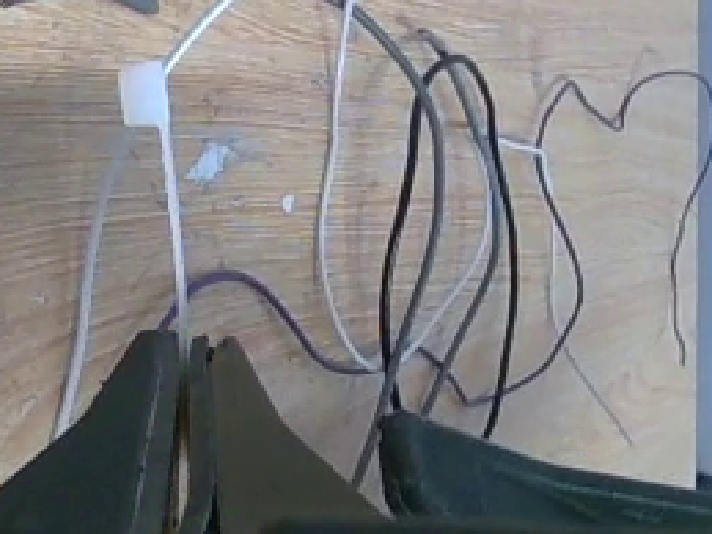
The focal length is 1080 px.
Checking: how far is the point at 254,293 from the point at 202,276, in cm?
approximately 2.2 cm
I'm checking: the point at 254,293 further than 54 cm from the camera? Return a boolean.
false
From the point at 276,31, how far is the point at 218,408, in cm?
approximately 16.4 cm
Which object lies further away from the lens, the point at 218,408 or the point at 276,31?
the point at 276,31
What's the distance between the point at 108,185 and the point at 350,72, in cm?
approximately 10.5 cm
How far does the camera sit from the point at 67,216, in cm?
approximately 19.4 cm
